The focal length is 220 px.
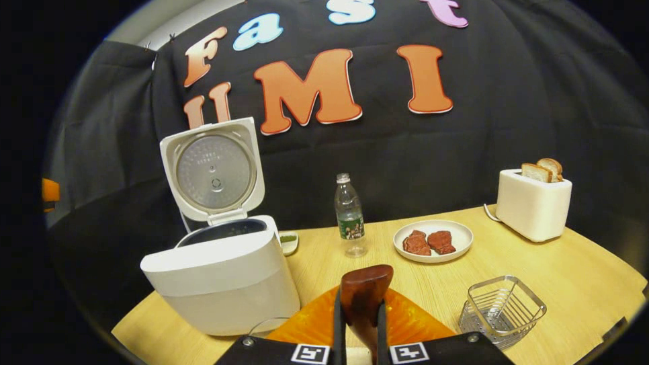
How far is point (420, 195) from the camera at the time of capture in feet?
2.333

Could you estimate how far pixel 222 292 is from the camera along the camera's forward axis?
22.5cm

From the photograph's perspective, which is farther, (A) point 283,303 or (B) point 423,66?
(B) point 423,66

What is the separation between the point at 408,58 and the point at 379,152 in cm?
40.6

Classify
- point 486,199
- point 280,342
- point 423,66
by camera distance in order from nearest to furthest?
point 280,342 → point 423,66 → point 486,199

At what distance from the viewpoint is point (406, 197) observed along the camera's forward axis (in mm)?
722

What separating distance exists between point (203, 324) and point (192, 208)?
0.323 metres

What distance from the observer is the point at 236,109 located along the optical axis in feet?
2.492

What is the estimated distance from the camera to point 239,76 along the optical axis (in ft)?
2.371

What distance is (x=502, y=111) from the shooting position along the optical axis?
1.831 feet

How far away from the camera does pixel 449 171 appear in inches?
26.29

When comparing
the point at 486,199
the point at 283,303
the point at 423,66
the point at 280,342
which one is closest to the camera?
the point at 280,342

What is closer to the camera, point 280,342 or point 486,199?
point 280,342

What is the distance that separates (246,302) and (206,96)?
91.6 centimetres

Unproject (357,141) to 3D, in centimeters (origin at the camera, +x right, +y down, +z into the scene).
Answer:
(11.0, -15.8, 71.0)

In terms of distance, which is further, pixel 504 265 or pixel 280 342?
pixel 504 265

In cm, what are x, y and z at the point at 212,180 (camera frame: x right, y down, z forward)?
(-27.0, -0.8, 46.9)

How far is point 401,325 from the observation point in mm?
78

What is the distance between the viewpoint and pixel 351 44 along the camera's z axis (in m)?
0.625

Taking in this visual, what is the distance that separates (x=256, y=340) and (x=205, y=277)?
20.3 cm

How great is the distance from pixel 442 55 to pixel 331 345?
2.898ft

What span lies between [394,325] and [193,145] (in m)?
0.515

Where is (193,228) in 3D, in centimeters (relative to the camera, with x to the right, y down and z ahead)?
(-72.1, 26.4, 99.3)
